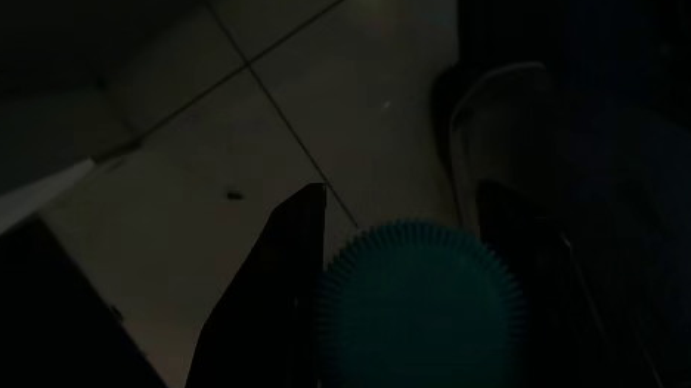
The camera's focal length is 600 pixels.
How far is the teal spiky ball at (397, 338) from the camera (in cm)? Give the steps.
Actual size: about 2.6 cm
Opposite edges: (316, 338), (521, 338)
Apparent size = 521 - 316 = 205 px
Distance = focal length * actual size / apparent size = 600 * 2.6 / 205 = 7.6 cm
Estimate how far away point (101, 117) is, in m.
0.626
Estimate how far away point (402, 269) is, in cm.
8.0
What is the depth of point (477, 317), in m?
0.077
